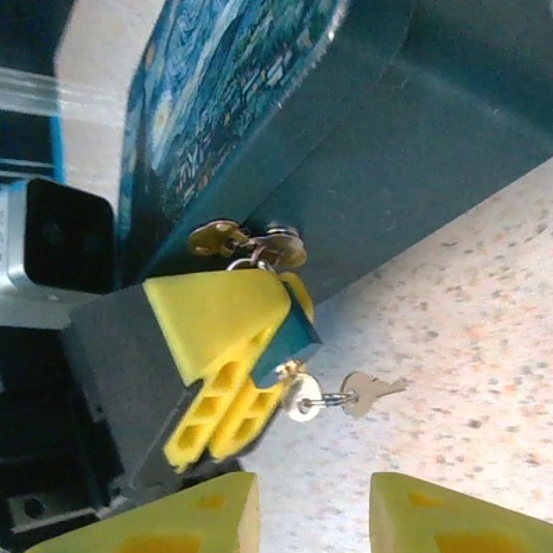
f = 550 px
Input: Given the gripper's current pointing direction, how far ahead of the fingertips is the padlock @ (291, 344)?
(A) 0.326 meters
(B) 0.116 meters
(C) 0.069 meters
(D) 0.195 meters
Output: (C)
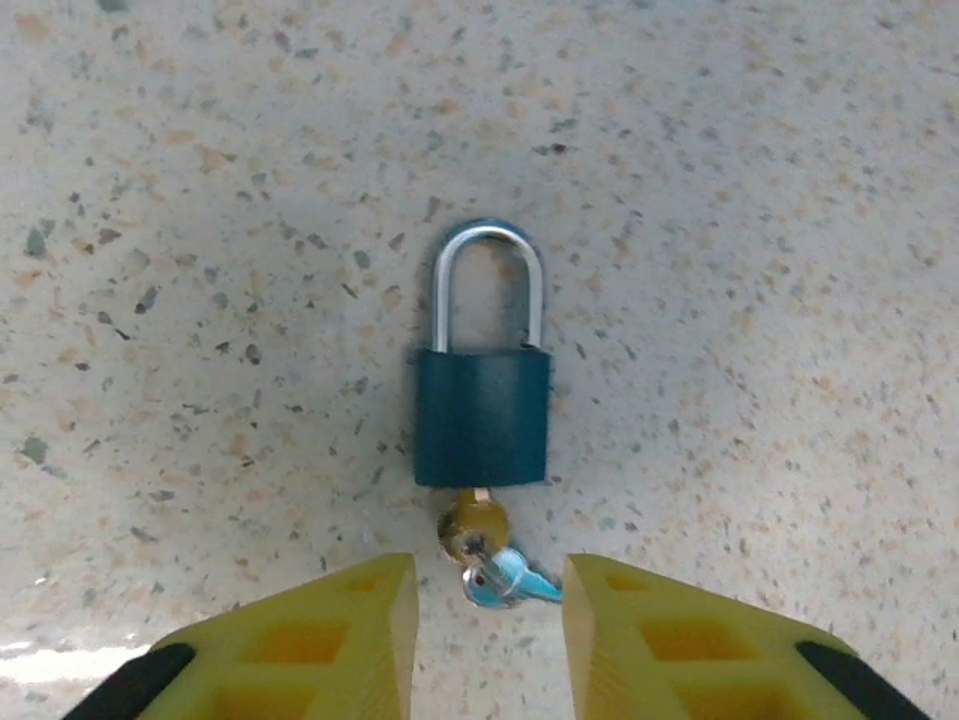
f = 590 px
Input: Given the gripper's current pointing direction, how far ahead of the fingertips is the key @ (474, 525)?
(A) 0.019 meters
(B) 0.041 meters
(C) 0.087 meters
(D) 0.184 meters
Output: (A)
